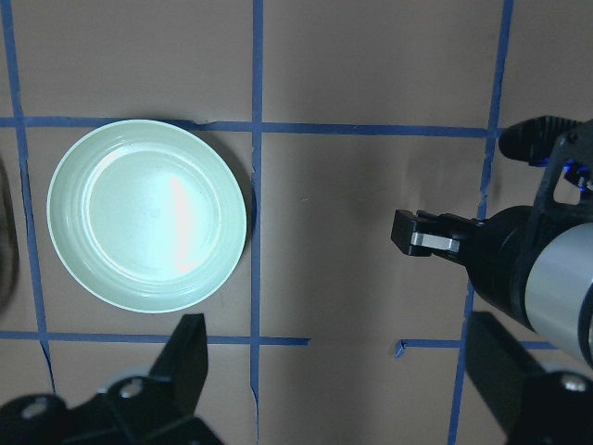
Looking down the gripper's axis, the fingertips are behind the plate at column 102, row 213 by 28.2 cm.
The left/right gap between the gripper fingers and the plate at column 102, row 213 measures 22.4 cm left.
